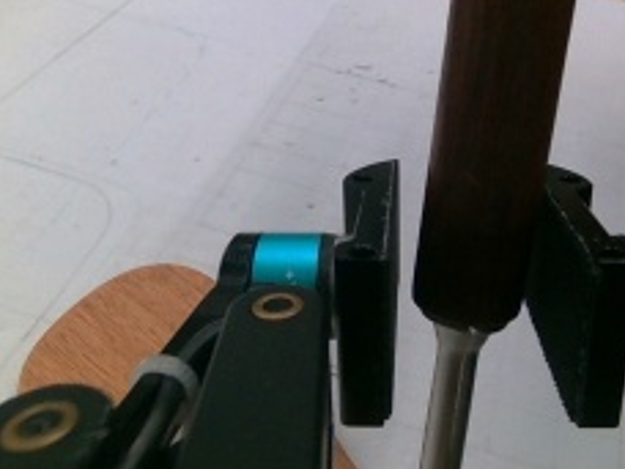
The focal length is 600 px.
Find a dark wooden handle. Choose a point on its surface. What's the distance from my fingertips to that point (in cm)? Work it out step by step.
Where the fingertips would meet: pixel (454, 222), depth ≈ 11.4 cm
Dark wooden handle: pixel (500, 102), depth ≈ 8.2 cm
Ahead = object depth - fingertip depth = 8.2 - 11.4 = -3.2 cm
Right of the fingertips ≈ 0.4 cm
Down from the fingertips ≈ -1.8 cm
Distance = √(ahead² + right² + down²) = √((-3.2)² + 0.4² + (-1.8)²) = 3.7 cm
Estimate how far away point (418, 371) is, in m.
0.230
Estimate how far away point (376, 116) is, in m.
0.337
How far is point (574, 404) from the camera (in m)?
0.081
